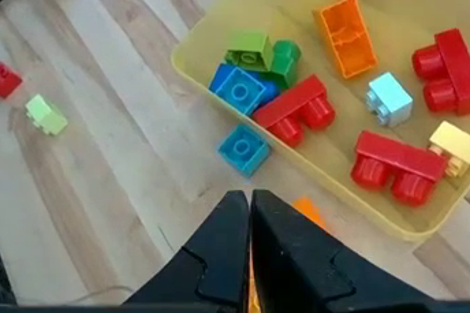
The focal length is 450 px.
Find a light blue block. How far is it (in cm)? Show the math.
Location: (390, 101)
Opposite edges: (372, 81), (403, 120)
Apparent span = √((403 - 372)² + (120 - 81)²) = 50 px
Physical span ≈ 4.1 cm
Distance from the camera = focal length × physical span / apparent span = 450 × 4.1 / 50 = 36.9 cm
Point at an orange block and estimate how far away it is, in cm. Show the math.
Location: (342, 26)
Opposite edges: (334, 4), (362, 71)
Apparent span = √((362 - 334)² + (71 - 4)²) = 73 px
Physical span ≈ 6.3 cm
Distance from the camera = focal length × physical span / apparent span = 450 × 6.3 / 73 = 38.8 cm
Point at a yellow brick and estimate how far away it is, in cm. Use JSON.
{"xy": [451, 141], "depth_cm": 32.1}
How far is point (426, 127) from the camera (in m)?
0.364
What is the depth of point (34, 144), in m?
0.489
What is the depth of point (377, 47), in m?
0.408
